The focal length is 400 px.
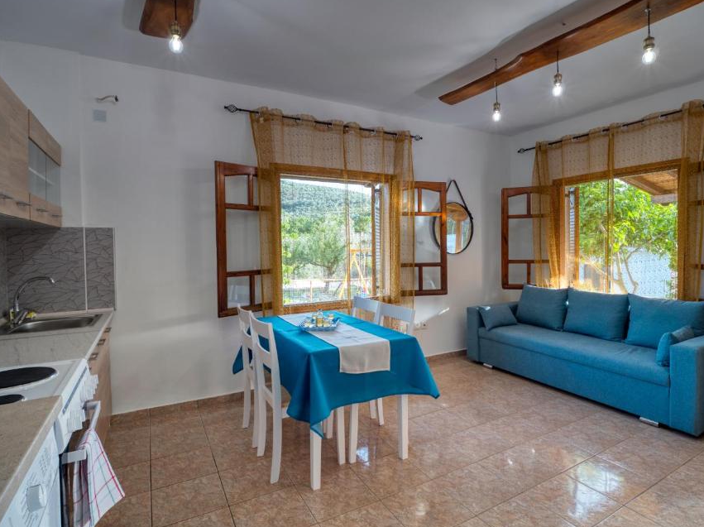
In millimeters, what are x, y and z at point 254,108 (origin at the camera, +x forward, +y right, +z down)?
(3521, -840, -1349)

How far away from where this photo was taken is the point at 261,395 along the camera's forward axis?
2476 mm

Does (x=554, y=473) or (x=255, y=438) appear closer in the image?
(x=554, y=473)

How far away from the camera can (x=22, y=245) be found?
112 inches

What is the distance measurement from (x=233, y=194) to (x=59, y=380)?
6.97 ft

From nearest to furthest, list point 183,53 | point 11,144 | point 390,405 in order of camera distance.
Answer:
1. point 11,144
2. point 183,53
3. point 390,405

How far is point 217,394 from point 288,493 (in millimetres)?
1469

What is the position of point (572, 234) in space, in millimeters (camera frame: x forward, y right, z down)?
(4319, 2458, -323)

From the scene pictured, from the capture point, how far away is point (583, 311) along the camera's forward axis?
372cm

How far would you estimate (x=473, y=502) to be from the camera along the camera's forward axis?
6.76ft

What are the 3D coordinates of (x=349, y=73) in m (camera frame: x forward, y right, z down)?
(3.17, -0.01, -1.52)

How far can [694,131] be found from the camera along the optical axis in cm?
318

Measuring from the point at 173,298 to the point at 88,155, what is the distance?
1.19 m

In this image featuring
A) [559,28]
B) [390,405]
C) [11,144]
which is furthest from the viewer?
[390,405]

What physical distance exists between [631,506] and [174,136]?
381 cm

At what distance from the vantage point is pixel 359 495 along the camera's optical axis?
2.16 metres

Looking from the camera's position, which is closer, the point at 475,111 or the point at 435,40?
the point at 435,40

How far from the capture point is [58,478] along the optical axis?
1267 mm

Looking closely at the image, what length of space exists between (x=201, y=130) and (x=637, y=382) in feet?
12.8

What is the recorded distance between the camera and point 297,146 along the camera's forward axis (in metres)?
3.63

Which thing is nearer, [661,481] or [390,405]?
[661,481]

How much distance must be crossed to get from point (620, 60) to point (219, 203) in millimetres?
3232

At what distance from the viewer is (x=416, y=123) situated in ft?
14.2
